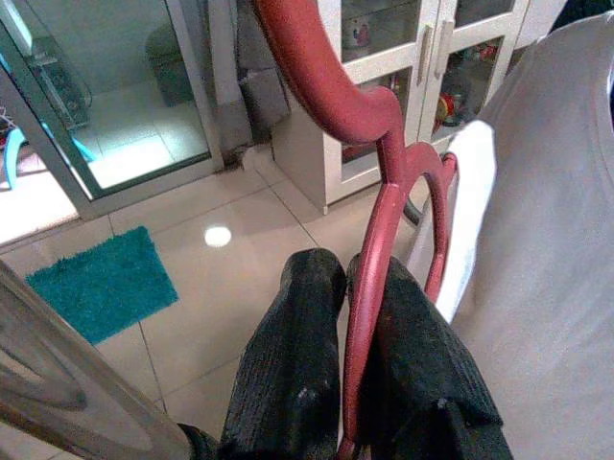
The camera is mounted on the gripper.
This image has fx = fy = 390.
depth to the surface at (x=416, y=92) - 1.075 m.
depth to the surface at (x=139, y=345) - 0.983 m.
depth to the surface at (x=74, y=60) - 1.026 m.
